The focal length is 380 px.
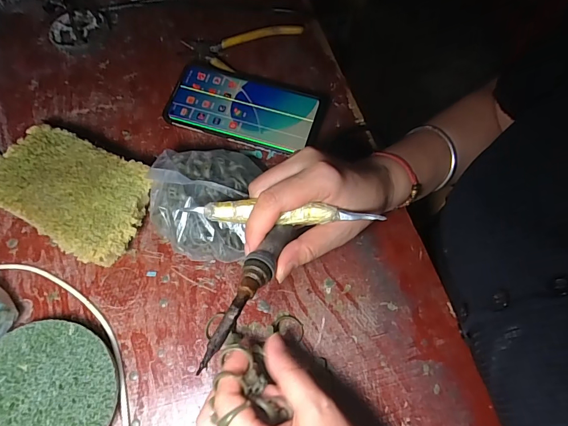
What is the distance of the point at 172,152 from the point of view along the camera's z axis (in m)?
0.349

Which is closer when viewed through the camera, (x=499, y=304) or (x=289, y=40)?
(x=499, y=304)

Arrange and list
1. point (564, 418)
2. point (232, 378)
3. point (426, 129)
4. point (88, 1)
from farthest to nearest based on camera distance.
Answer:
point (88, 1)
point (426, 129)
point (232, 378)
point (564, 418)

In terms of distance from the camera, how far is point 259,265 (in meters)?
0.253

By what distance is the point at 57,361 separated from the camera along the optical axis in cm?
28.4

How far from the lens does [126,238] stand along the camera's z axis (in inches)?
13.01

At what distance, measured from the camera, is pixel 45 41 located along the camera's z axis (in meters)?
0.469

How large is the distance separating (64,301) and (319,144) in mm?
286

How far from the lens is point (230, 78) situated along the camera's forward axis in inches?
16.74

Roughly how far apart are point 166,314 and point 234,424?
4.83 inches

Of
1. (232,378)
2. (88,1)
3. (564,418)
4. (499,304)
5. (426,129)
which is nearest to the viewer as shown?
(564,418)

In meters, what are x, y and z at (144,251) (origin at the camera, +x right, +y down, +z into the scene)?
(-0.129, 0.036, 0.350)

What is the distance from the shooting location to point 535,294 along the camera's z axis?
20.7 cm

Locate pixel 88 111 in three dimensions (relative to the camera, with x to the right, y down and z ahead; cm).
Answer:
(-21.8, -11.3, 42.2)

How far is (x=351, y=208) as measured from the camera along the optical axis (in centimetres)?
28.8

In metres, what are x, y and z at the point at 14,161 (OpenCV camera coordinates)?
(-0.244, -0.047, 0.343)

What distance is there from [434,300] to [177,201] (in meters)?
0.241

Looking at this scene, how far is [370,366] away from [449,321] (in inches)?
3.20

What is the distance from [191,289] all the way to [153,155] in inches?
6.06

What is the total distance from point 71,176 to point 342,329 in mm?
272

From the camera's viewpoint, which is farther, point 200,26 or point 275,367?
point 200,26

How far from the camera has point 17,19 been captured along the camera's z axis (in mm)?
490

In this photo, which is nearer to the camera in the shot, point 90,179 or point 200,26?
point 90,179
